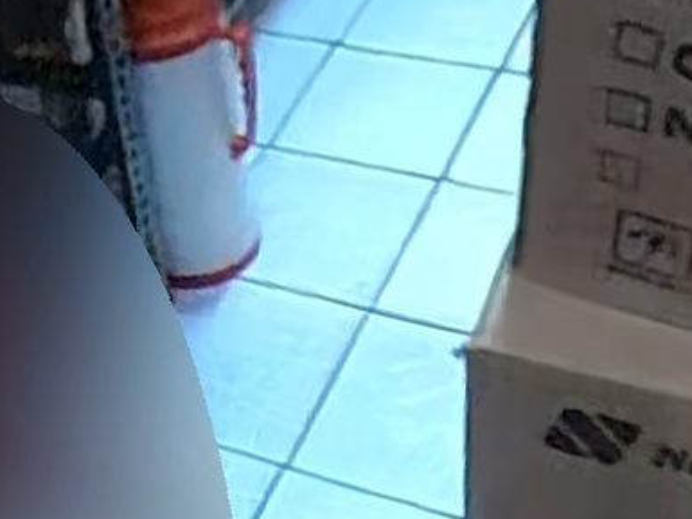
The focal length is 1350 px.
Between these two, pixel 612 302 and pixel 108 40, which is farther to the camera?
pixel 108 40

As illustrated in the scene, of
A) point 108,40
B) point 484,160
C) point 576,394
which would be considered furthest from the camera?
point 484,160

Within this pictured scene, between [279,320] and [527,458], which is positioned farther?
[279,320]

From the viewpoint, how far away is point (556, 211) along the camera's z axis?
74.2cm

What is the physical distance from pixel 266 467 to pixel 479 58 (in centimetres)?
56.7

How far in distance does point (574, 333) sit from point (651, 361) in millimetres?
47

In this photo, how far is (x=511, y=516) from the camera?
0.82m

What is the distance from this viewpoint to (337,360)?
1.26 meters

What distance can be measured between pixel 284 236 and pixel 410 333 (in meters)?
0.21

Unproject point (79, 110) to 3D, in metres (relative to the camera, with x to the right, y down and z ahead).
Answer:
(-0.232, -0.130, 1.163)

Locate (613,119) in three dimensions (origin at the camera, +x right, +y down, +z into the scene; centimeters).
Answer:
(13.1, -6.8, 67.4)

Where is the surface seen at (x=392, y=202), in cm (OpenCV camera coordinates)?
(4.7, -5.8, 137.8)

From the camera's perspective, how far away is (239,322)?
1312 millimetres

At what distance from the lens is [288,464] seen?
1147 mm

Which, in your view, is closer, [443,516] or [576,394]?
[576,394]

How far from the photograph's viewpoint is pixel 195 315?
52.05 inches

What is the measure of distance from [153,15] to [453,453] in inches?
18.04

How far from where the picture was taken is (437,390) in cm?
118.1

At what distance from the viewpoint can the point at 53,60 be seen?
3.765 feet

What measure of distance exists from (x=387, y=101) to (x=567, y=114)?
88.3cm

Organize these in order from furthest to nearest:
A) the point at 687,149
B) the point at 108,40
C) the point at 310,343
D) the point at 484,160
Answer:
1. the point at 484,160
2. the point at 310,343
3. the point at 108,40
4. the point at 687,149

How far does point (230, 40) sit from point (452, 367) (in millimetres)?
342

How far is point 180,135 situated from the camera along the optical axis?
1250mm
